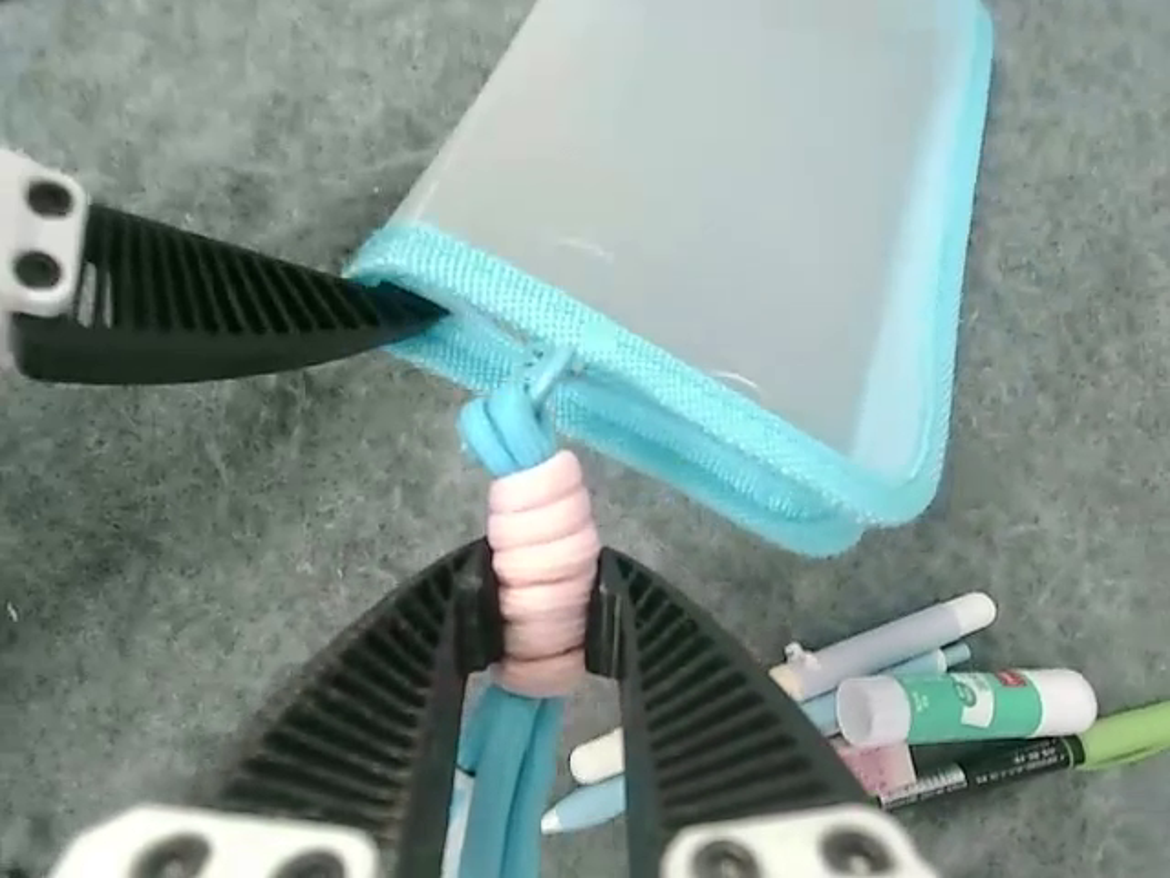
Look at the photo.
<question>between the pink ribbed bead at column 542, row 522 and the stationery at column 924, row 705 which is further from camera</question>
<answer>the stationery</answer>
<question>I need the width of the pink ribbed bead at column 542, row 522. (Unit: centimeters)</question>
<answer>around 1.6 cm</answer>
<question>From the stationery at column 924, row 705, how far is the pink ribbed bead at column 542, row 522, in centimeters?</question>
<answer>around 16.9 cm</answer>
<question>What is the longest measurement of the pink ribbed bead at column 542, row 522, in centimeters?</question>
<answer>around 3.6 cm</answer>
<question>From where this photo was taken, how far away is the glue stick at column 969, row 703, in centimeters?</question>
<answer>around 24.9 cm</answer>
